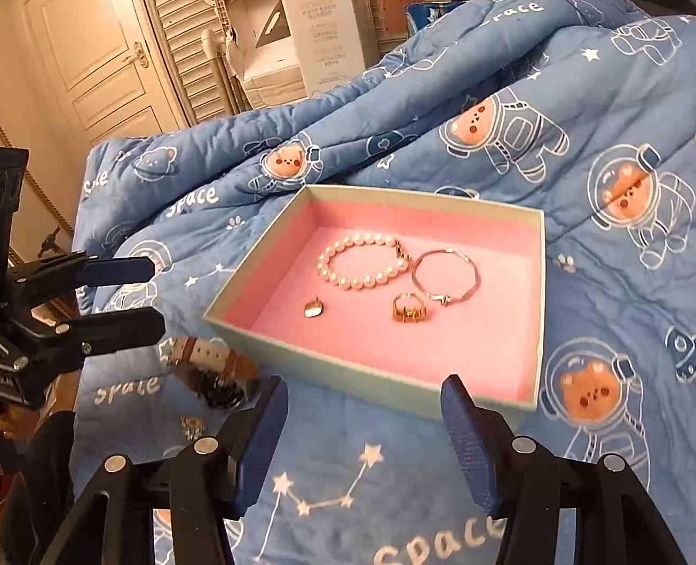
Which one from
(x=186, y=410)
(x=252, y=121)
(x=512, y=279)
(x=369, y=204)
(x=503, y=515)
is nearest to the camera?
(x=503, y=515)

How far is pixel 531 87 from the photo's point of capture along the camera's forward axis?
0.652ft

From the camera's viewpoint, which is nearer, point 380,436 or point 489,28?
point 380,436

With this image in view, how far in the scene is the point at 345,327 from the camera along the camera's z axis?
232 mm

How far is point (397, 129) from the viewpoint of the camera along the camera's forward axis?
0.300 meters

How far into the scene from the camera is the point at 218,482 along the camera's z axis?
2.51 inches

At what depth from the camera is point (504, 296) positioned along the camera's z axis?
22.1 centimetres

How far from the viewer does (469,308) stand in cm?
22.1

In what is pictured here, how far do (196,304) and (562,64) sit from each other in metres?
0.369

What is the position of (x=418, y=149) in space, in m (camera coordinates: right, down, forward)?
(0.066, -0.127, 0.289)

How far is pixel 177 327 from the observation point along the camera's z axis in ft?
0.835

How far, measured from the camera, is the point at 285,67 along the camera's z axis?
3.172 ft

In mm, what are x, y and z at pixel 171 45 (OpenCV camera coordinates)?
(-769, -1027, 984)

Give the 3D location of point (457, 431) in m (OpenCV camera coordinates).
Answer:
(0.035, 0.048, 0.094)

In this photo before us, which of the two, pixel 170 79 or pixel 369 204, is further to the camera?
pixel 170 79

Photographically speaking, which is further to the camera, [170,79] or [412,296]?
[170,79]

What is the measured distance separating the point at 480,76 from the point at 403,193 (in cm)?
15.8

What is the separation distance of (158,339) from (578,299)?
0.269 meters

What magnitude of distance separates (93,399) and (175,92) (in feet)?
4.759

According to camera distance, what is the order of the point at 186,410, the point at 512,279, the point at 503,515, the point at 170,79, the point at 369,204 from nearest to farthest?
the point at 503,515 → the point at 186,410 → the point at 512,279 → the point at 369,204 → the point at 170,79

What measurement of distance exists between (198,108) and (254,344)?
1.467 meters

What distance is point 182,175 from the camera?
13.01 inches
